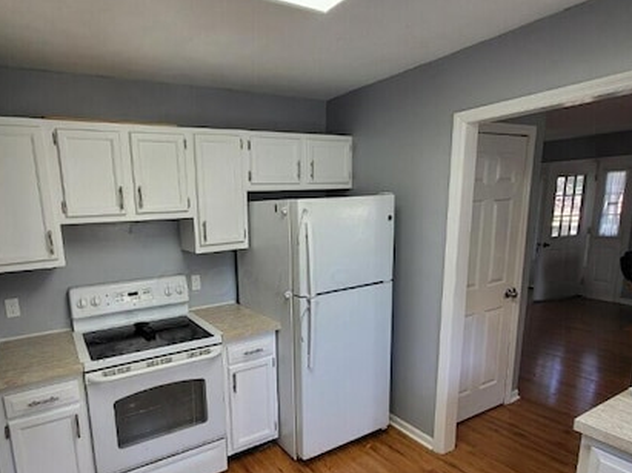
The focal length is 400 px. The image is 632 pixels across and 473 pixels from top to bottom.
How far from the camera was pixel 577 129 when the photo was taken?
19.7 ft

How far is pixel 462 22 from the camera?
2078mm

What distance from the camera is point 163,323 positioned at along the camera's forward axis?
241 cm

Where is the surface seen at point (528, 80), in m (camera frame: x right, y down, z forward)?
(0.97, -0.72, 2.20)

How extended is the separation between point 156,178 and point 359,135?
1.54 m

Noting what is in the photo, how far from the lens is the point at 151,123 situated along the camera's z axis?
96.4 inches

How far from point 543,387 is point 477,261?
1524 mm

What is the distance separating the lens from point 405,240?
279cm

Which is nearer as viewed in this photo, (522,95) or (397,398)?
(522,95)

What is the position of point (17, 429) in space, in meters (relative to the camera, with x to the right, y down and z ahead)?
(-1.39, 0.89, 1.57)

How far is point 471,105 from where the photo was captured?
7.92 feet

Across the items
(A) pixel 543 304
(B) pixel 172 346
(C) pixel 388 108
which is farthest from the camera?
(A) pixel 543 304

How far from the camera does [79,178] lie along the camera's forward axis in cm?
198

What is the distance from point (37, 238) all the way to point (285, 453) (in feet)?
6.55

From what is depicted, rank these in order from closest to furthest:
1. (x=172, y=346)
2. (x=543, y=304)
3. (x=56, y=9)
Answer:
(x=56, y=9) < (x=172, y=346) < (x=543, y=304)

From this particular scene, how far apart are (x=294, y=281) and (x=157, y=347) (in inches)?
33.8

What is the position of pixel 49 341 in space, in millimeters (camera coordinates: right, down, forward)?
(-1532, 603, 2027)

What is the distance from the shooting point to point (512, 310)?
10.7ft

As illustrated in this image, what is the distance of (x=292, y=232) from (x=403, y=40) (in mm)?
1107

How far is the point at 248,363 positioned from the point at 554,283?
231 inches

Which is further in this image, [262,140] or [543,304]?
[543,304]

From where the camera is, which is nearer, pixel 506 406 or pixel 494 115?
pixel 494 115

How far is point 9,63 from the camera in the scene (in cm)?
198
